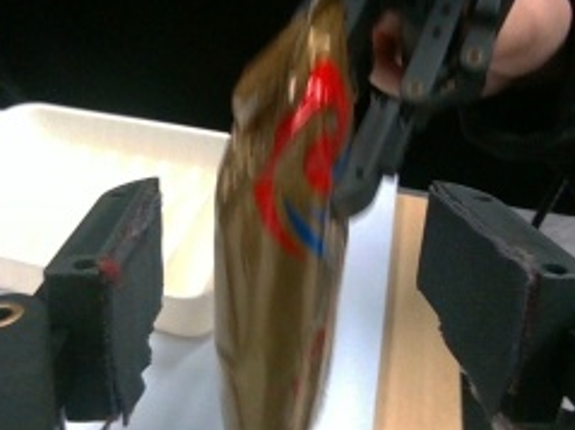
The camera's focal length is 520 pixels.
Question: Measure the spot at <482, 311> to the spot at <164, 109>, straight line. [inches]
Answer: 42.3in

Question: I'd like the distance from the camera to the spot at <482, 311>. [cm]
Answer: 9.0cm

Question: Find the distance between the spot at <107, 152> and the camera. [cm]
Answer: 43.6cm

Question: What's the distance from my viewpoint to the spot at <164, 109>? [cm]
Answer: 109.4cm

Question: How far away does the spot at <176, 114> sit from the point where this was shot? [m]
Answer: 1.089m

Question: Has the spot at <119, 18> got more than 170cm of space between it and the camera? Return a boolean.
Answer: False

